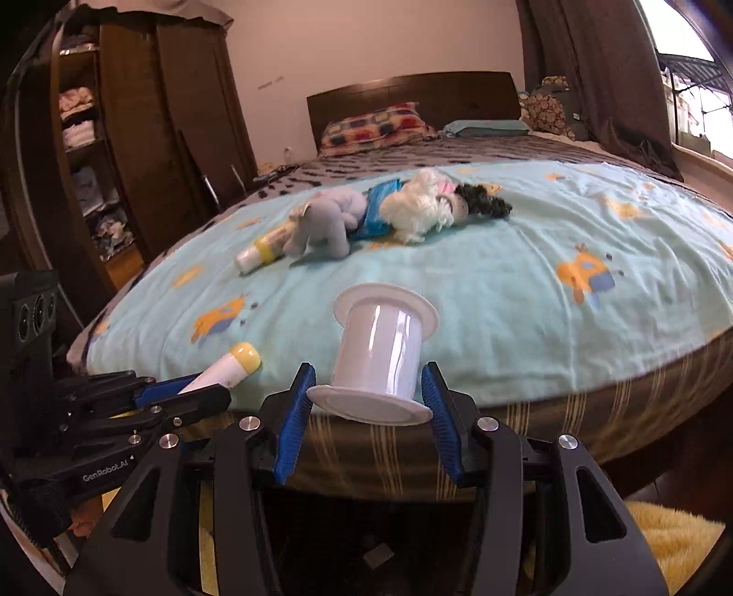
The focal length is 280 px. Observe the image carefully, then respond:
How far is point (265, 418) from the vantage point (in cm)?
8.1

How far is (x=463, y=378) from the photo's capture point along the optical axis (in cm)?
14.2

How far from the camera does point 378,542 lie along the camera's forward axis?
37.6 cm

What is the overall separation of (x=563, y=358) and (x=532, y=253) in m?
0.087

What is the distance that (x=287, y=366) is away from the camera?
0.169 metres

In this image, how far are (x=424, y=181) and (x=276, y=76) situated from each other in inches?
83.51

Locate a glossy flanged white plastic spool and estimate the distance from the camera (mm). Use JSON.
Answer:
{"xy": [383, 355], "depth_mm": 100}

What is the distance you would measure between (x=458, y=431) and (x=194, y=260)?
44.9 centimetres

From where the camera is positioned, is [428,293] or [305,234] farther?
[305,234]

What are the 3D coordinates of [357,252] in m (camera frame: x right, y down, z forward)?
(-0.008, -0.045, 0.257)

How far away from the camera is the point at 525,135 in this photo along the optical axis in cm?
126.0

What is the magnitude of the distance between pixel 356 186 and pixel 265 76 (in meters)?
1.870

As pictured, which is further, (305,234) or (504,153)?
(504,153)

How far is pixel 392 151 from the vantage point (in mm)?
1144

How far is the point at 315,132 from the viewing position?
5.555ft

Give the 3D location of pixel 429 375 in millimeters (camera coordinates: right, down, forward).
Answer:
(25, 29, 107)

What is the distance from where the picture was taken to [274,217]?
492 mm

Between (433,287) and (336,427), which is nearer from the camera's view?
(336,427)
